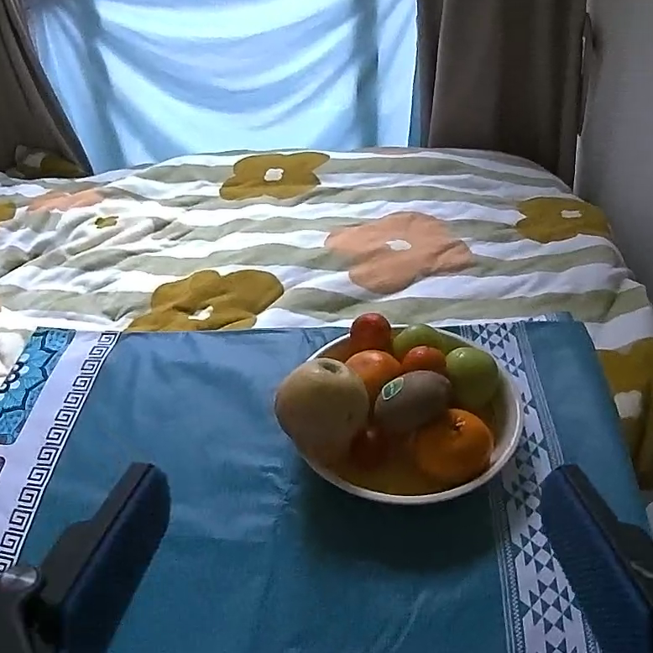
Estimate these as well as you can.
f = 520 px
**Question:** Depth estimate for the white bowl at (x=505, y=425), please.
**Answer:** 42.6 centimetres.

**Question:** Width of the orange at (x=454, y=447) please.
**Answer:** 6.0 centimetres.

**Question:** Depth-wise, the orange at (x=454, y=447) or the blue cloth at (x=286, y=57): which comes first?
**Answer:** The orange.

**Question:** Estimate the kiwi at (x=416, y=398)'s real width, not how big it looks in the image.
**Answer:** 4.1 centimetres.

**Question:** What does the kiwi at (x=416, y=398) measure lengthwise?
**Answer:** 6.4 centimetres.

